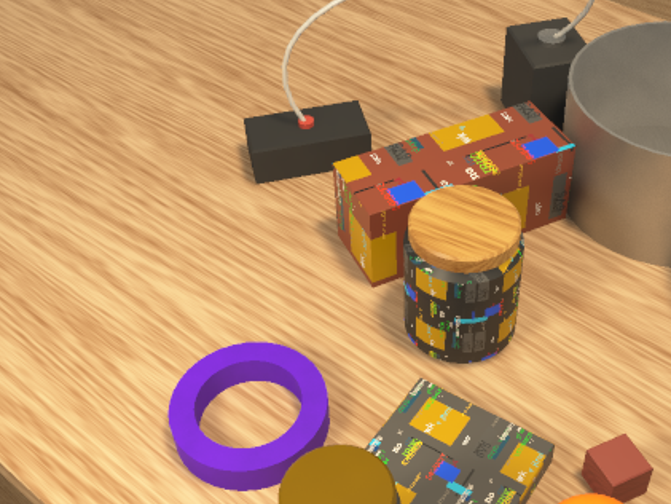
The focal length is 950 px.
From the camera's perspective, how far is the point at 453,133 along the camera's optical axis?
79.0 cm

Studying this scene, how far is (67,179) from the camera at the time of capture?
0.90 meters

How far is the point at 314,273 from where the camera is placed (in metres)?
0.80

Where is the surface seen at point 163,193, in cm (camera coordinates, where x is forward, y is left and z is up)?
(88.2, 15.8, 5.3)

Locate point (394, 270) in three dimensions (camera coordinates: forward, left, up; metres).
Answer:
(0.776, -0.048, -0.015)

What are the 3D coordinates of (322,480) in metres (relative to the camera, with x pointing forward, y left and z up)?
(0.516, 0.007, -0.123)

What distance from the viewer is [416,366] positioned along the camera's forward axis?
0.72 meters

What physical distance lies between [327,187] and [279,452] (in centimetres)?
30.3

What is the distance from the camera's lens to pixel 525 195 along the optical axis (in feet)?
2.57

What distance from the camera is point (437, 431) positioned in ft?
2.13

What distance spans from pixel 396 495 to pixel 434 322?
0.658 feet

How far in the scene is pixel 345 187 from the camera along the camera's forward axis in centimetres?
76.0

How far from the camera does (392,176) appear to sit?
754 millimetres

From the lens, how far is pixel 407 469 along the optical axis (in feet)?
2.07

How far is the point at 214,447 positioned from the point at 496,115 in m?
0.36
